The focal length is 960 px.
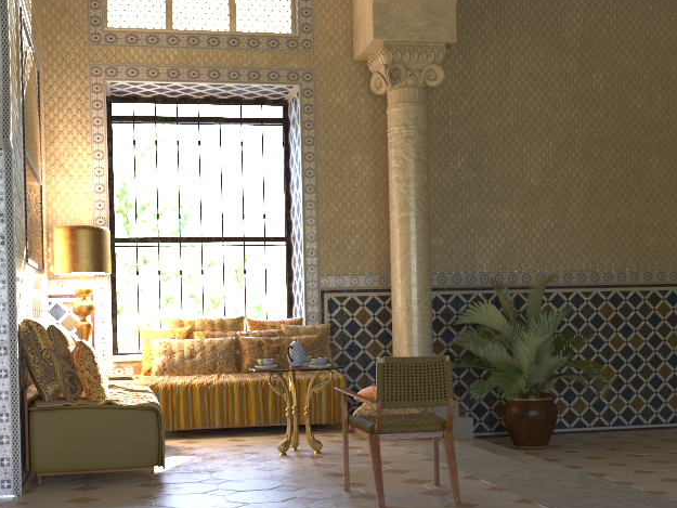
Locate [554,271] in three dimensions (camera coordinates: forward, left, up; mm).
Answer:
(15100, -3347, -280)

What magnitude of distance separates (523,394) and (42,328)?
708cm

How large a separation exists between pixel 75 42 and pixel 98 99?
84 centimetres

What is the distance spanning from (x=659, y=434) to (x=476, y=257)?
3.87 m

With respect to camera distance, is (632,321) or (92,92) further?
(632,321)

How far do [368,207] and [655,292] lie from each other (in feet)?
16.0

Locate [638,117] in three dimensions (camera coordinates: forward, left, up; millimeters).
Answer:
(15610, -4739, 2141)

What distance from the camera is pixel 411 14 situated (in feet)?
44.8

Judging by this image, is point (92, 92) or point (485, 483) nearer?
point (485, 483)

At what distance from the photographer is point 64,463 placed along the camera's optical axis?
8.81 meters

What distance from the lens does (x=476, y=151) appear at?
1494 cm

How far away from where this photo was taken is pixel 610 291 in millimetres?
15300

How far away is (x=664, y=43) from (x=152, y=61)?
8.10 meters

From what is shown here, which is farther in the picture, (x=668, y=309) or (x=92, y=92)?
(x=668, y=309)

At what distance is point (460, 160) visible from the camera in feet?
48.8

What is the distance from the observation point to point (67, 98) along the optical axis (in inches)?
534

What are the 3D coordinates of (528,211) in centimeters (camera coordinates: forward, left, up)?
(1506, -292, 64)

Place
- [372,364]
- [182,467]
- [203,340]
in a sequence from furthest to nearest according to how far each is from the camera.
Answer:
[372,364], [203,340], [182,467]

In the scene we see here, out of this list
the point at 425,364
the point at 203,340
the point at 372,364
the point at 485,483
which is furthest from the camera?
the point at 372,364

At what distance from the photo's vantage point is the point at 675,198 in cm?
1566

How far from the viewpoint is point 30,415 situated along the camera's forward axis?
8.78 meters

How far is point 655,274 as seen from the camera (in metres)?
15.5

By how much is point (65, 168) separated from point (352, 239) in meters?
4.27
